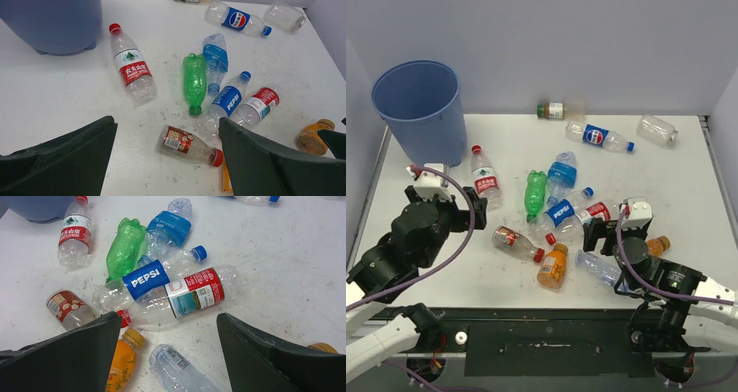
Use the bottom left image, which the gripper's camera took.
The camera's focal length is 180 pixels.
The Pepsi bottle at x=143, y=279 sits 18.4 cm from the gripper's fingertips.
